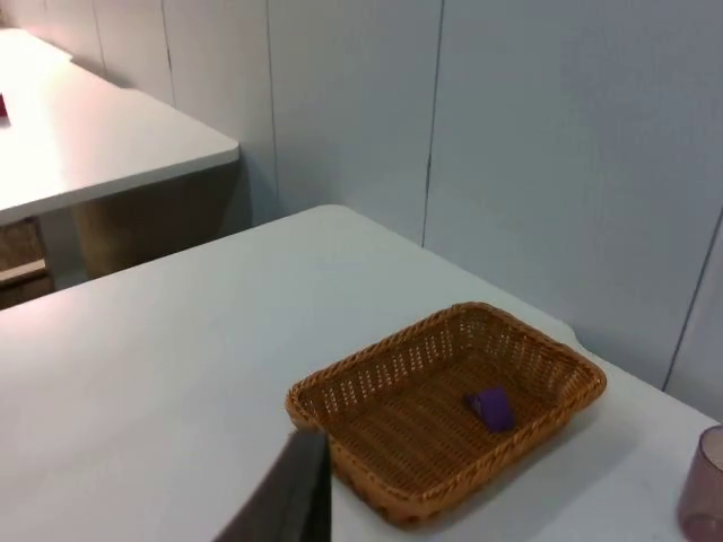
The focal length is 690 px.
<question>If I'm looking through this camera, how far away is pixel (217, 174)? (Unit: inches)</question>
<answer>Approximately 59.1 in</answer>
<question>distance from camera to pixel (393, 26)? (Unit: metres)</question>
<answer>Approximately 0.965 m</answer>
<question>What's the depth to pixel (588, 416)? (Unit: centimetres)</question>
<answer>Approximately 74.5 cm</answer>
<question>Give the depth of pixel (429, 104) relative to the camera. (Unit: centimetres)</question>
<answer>Approximately 95.9 cm</answer>
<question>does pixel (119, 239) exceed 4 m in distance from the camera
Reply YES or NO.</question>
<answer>NO</answer>
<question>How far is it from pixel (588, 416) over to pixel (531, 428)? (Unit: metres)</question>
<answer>Approximately 0.139 m</answer>
